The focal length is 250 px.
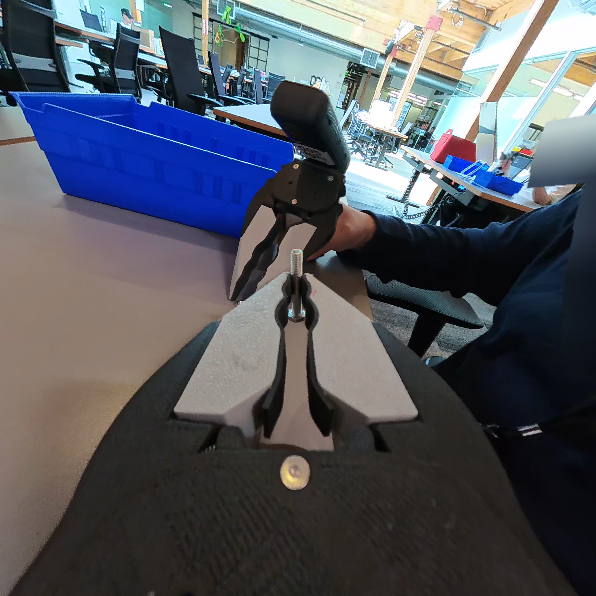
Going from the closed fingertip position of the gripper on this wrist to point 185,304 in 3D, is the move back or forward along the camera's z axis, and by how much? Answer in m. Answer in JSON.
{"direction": "forward", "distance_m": 0.083}

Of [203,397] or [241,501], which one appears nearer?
[241,501]

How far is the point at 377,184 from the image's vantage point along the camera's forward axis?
454.3cm

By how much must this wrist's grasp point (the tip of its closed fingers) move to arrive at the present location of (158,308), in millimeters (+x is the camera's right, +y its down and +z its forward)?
(-124, 24, 71)

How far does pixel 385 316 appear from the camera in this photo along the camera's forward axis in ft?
5.218

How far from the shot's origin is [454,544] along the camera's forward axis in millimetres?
41

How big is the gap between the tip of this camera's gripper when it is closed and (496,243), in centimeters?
36.6

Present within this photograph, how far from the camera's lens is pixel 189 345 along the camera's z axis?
0.278 feet

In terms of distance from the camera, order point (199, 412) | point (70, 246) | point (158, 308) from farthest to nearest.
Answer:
point (70, 246)
point (158, 308)
point (199, 412)

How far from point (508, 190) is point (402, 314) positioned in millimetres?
1355

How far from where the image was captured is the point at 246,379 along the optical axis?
0.073 metres

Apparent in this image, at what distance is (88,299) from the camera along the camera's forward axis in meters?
0.212

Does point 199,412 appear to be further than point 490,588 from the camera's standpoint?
Yes

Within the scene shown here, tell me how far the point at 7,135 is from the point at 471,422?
2.327 feet

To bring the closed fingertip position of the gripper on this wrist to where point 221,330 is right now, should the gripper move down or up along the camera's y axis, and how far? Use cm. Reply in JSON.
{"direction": "down", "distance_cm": 2.6}

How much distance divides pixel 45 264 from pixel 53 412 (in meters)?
0.156

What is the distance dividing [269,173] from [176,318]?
186 millimetres

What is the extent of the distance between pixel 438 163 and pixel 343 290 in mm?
3189

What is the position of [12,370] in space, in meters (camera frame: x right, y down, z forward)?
(-0.180, 0.046, 0.158)

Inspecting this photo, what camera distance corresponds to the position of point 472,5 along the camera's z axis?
182.34 inches

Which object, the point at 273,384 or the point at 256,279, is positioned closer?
the point at 273,384

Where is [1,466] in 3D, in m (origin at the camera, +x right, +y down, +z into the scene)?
(-0.147, 0.084, 0.124)

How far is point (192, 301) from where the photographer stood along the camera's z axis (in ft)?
0.788

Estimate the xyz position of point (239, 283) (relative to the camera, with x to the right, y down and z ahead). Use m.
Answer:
(-0.057, -0.015, 0.247)

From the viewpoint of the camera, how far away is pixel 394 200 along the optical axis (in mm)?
3914

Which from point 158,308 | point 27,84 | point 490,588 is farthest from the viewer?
point 27,84

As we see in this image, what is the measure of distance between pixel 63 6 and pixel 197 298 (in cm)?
760.7
